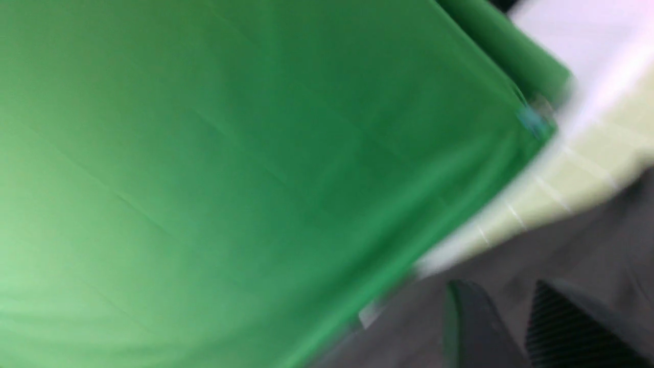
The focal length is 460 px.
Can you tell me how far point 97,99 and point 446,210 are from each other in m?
0.533

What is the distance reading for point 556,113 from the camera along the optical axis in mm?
673

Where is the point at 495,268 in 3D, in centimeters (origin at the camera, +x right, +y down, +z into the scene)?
(19.8, 9.5, 57.9)

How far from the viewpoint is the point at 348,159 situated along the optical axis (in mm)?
675

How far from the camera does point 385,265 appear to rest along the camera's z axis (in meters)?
0.726

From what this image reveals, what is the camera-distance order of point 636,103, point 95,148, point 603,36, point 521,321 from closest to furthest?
point 521,321 → point 636,103 → point 95,148 → point 603,36

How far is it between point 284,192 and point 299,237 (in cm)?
7.7

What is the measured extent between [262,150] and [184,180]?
0.435ft

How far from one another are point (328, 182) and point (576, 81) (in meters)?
0.460

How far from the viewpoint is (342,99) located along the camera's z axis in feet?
2.129

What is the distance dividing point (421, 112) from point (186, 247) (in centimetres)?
42.0

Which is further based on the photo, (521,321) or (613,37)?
(613,37)

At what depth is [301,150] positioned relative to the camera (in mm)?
674

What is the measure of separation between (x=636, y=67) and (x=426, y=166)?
1.057 feet

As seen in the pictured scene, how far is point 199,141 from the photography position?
679 mm

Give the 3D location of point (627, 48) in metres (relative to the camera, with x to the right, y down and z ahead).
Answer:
(0.447, -0.221, 0.714)

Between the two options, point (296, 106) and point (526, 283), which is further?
point (296, 106)

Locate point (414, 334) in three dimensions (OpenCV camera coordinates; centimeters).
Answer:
(10.3, 18.9, 61.9)

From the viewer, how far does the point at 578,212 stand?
0.530m

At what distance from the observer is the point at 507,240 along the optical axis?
1.975ft

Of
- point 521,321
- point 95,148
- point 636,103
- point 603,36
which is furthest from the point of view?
point 603,36

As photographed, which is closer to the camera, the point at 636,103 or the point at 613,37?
the point at 636,103

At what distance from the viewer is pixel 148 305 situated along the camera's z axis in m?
0.785
